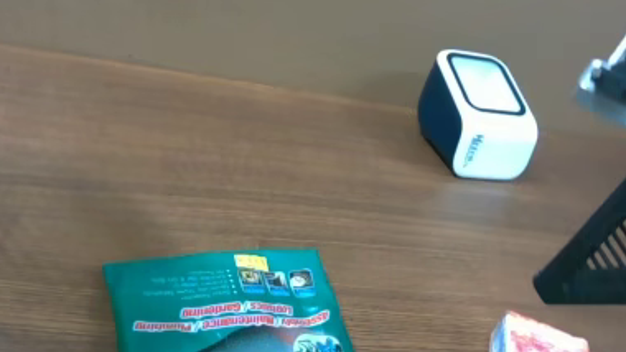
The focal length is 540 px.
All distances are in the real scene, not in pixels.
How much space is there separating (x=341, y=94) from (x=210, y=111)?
18.0cm

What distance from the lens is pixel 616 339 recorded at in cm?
39.2

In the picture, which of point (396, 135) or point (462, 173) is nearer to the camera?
point (462, 173)

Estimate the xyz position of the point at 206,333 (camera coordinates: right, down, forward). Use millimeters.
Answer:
(-57, 85, 279)

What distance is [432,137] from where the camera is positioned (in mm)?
580

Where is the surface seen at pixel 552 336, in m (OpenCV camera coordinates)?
(0.150, 0.101, 0.336)

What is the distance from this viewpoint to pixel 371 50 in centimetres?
62.6

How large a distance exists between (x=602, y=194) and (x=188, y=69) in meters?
0.47

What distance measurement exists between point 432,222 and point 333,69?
247mm

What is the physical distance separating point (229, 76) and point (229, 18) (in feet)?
0.21

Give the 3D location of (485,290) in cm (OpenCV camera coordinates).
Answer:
(12.8, 8.6, 40.3)

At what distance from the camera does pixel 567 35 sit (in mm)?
656

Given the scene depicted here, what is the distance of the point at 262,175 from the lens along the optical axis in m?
0.46

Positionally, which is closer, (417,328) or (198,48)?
(417,328)

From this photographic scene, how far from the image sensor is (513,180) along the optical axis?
573 millimetres

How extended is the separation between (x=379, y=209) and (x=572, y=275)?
0.656ft

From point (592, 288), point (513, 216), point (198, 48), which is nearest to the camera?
point (592, 288)

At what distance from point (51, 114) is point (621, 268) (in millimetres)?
438

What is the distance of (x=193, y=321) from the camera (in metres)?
0.28

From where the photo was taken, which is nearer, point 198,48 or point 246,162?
point 246,162

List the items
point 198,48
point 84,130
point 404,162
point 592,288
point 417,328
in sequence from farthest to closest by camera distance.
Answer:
point 198,48, point 404,162, point 84,130, point 417,328, point 592,288

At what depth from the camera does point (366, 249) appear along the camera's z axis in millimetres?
408

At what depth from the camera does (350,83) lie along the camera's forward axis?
25.38 inches
